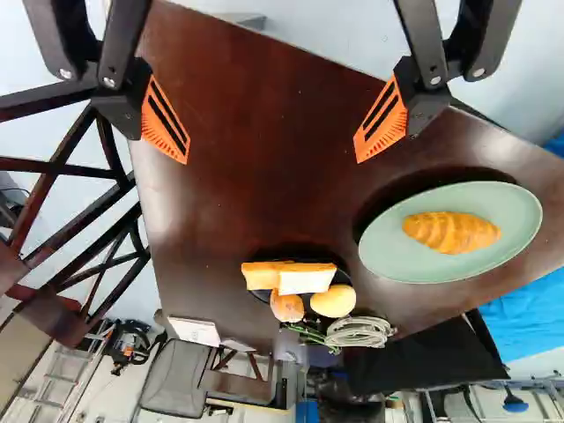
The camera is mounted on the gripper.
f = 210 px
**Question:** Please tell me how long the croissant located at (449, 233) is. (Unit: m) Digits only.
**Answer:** 0.133

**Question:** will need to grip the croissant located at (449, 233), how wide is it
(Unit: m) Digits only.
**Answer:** 0.062

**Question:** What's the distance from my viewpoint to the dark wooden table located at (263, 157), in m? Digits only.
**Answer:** 0.282

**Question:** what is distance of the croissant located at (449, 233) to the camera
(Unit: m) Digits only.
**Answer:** 0.286

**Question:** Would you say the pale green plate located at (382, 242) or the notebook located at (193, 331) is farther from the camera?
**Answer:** notebook

